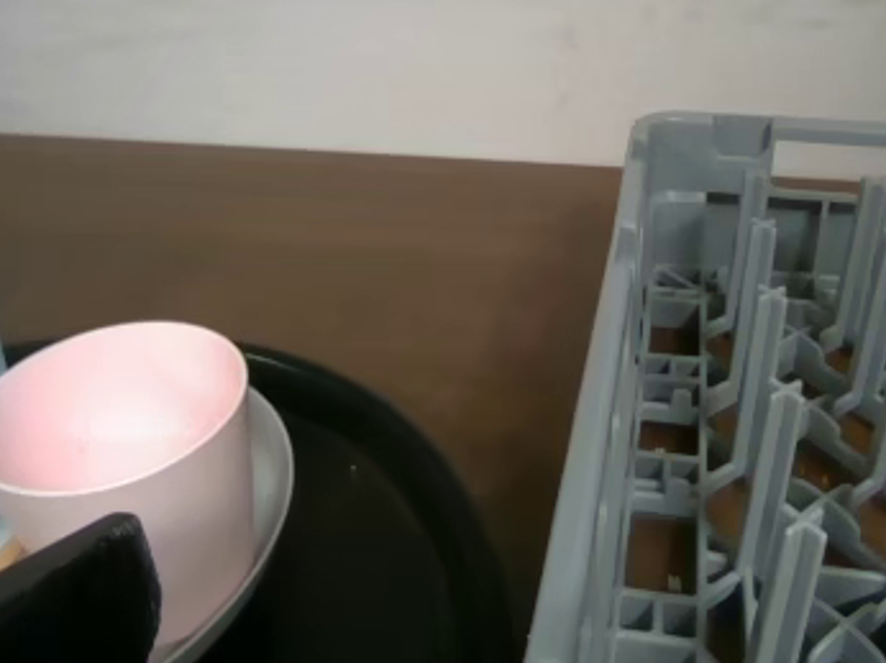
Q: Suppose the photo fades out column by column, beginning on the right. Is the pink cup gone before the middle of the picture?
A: No.
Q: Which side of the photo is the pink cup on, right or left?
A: Left.
